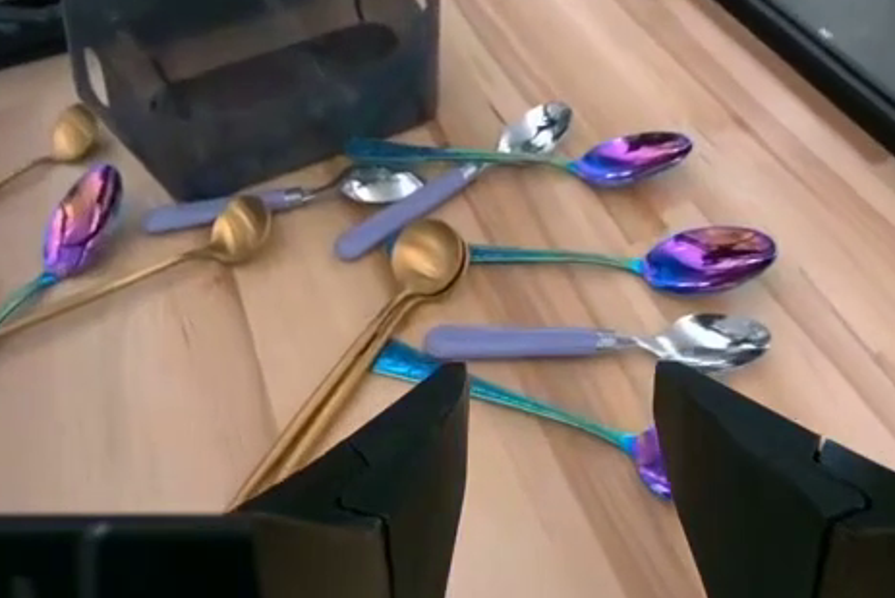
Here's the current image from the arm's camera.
(1) Suppose you stand behind the camera facing the same way. Which shoulder, right or left, is the lilac handle located at x=594, y=339 closer to?
Solution: right
(2) Suppose a robot must pull the lilac handle located at x=594, y=339, not push it, so it lines up with the image centre. Which side of the lilac handle located at x=594, y=339 should the gripper hold, left or right?
Solution: left
